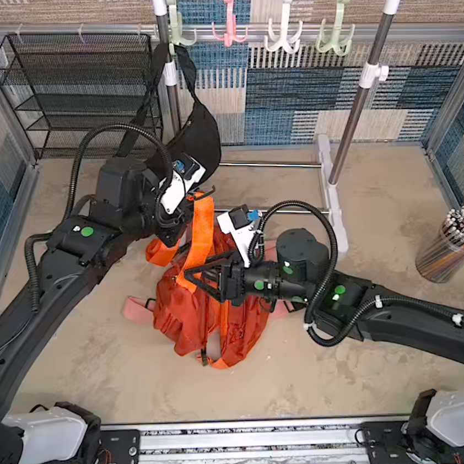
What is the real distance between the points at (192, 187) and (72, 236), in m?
0.204
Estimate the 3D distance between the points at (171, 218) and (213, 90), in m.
0.554
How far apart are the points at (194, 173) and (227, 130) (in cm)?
58.6
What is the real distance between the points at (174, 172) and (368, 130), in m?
0.809
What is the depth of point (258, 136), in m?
1.246
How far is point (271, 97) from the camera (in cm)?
114.3
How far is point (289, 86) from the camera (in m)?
1.115
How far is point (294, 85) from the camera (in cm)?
111.5
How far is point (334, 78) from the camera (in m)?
1.099
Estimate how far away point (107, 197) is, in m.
0.565
